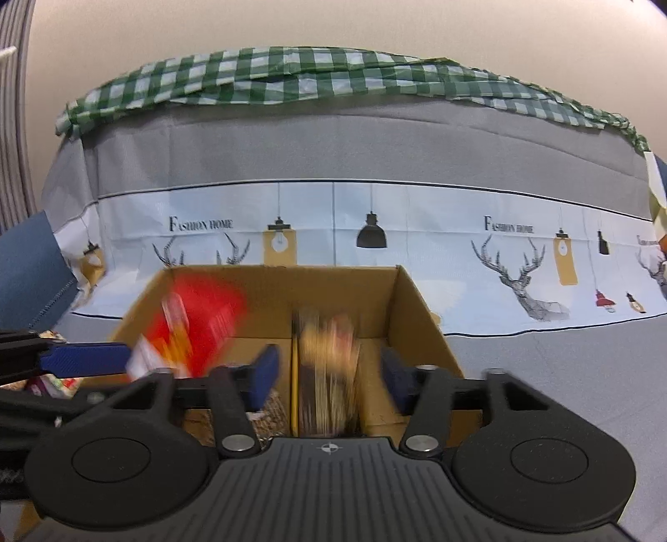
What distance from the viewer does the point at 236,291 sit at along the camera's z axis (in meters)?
0.342

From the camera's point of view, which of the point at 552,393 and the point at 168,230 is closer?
the point at 552,393

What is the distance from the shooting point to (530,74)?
0.573 meters

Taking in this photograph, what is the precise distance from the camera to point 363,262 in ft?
1.806

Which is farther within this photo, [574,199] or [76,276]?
[574,199]

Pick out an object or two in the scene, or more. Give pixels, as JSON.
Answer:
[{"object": "red packet", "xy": [195, 325]}, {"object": "dark packet", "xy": [327, 375]}]

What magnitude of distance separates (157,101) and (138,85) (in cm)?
8.1

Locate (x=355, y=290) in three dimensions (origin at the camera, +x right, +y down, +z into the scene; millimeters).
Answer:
(28, 12, 350)

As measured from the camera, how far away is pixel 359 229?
1.807ft

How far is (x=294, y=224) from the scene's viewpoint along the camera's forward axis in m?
0.544

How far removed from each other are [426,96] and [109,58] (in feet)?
2.672

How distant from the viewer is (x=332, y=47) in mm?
501

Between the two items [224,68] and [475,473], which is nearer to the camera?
[475,473]

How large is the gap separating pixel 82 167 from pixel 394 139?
620 millimetres

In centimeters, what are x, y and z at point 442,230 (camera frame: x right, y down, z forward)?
(21.1, -9.3, 55.7)

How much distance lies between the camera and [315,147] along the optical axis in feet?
1.708

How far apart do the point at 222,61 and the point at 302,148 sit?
0.249 meters

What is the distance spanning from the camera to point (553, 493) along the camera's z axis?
0.034 meters
